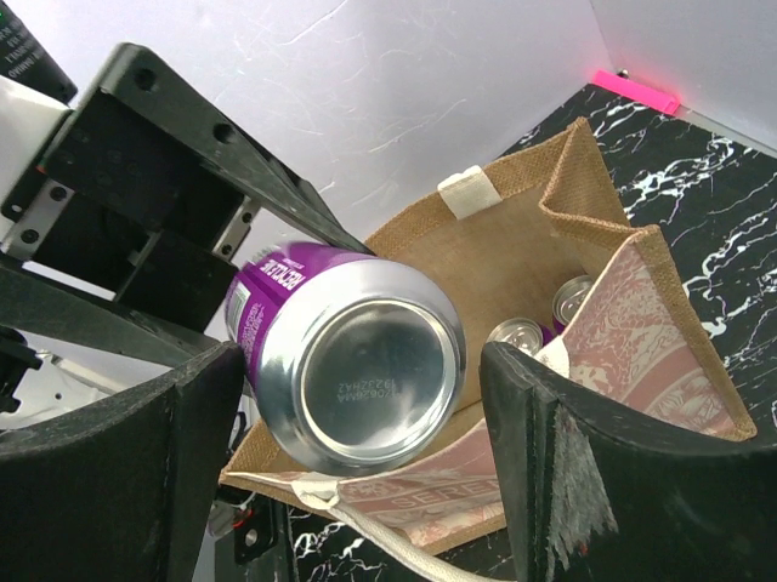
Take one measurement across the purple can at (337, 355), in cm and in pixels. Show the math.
True size ~ 6.3 cm
Endpoints: (254, 388), (455, 310)
Size in pixels = sqrt((455 - 254)**2 + (388 - 310)**2) = 216 px
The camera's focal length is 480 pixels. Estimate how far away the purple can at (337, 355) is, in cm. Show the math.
Depth = focal length * true size / size in pixels = 480 * 6.3 / 216 = 14.0 cm
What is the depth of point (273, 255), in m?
0.173
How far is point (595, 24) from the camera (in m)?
0.693
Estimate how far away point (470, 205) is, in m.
0.367
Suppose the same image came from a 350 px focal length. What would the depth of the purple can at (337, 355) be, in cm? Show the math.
Depth = focal length * true size / size in pixels = 350 * 6.3 / 216 = 10.2 cm
